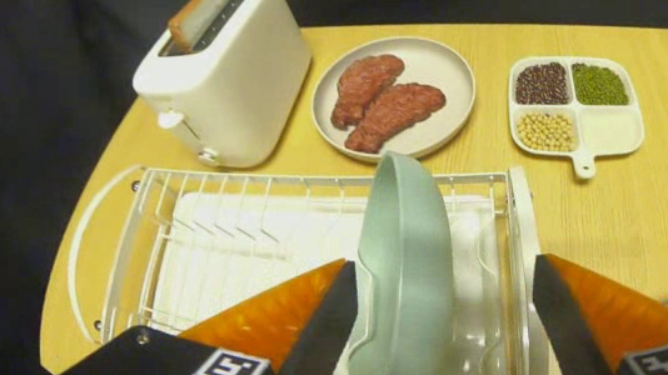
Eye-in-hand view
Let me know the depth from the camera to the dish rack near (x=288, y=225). ~42 cm
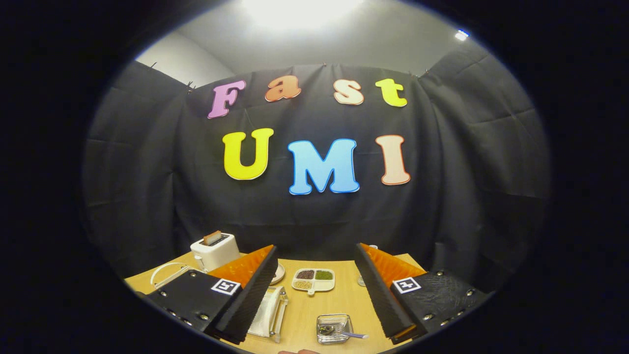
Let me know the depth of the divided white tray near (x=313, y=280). ~49 cm
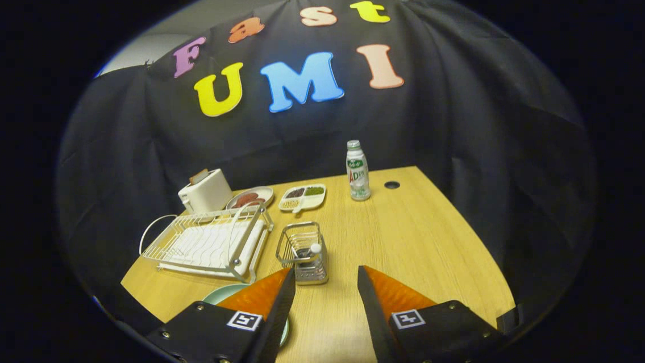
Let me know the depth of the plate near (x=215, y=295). ~23 cm
